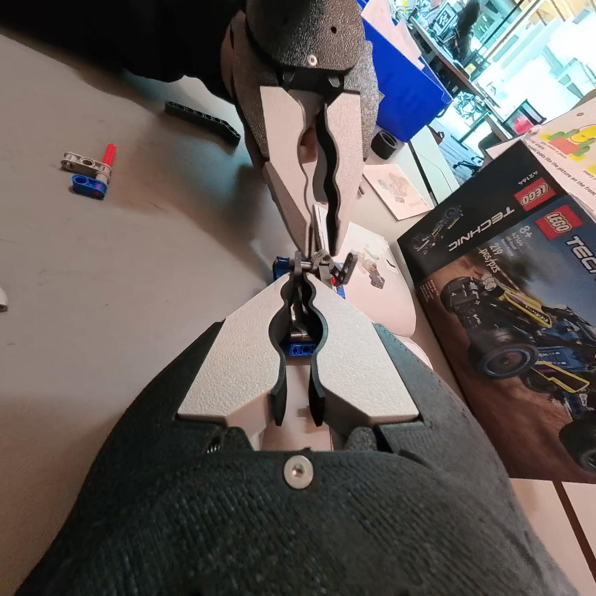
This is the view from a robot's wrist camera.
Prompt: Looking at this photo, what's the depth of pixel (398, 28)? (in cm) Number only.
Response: 53.1

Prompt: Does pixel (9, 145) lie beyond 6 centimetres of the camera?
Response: yes

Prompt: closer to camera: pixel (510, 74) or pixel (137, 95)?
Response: pixel (137, 95)

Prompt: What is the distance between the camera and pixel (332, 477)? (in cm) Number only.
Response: 4.9

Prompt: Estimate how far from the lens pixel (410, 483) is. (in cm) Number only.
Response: 4.8

